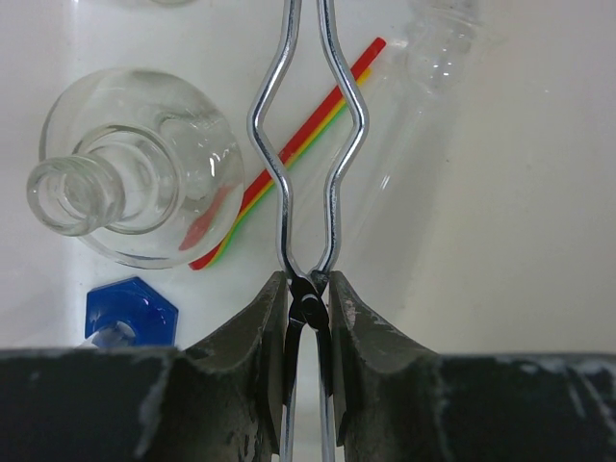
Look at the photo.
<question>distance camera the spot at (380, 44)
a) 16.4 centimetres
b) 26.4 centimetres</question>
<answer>a) 16.4 centimetres</answer>
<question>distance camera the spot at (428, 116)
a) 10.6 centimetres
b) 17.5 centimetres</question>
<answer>b) 17.5 centimetres</answer>
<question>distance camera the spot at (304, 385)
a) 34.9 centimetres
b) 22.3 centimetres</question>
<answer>b) 22.3 centimetres</answer>
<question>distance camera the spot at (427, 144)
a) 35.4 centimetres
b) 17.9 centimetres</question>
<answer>b) 17.9 centimetres</answer>
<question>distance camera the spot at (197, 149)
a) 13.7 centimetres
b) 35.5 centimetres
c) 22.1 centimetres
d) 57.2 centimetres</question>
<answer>a) 13.7 centimetres</answer>
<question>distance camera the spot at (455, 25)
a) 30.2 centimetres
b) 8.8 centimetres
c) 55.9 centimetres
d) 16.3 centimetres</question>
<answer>d) 16.3 centimetres</answer>
